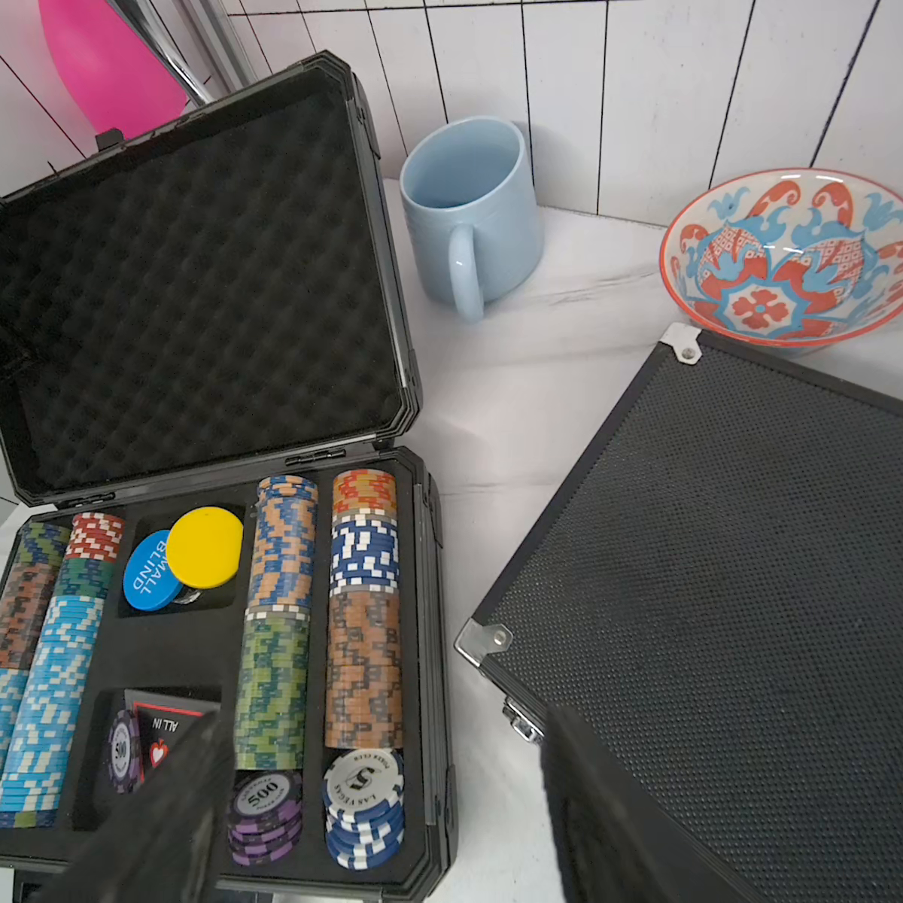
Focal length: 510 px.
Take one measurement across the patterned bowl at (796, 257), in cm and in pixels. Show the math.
True span ~ 9.9 cm
Edges: (795, 169), (795, 347)
Span in pixels = 347 - 169 = 178 px
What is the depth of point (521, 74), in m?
0.369
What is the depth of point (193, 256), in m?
0.320
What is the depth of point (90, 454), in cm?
37.5
